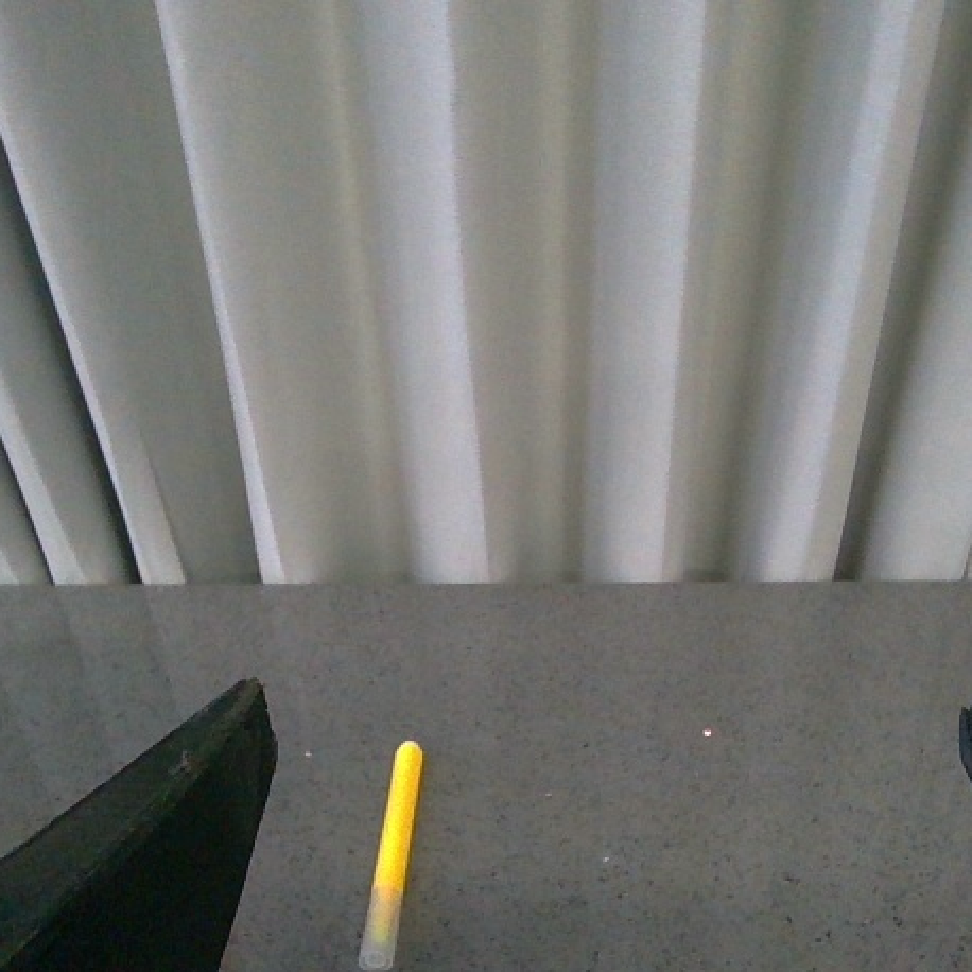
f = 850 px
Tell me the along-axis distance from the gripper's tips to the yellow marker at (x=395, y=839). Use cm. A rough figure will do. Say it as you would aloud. twenty-two centimetres
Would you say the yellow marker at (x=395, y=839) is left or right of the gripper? left
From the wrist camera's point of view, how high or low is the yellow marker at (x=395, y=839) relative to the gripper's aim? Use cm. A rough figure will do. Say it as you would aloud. down by thirty centimetres
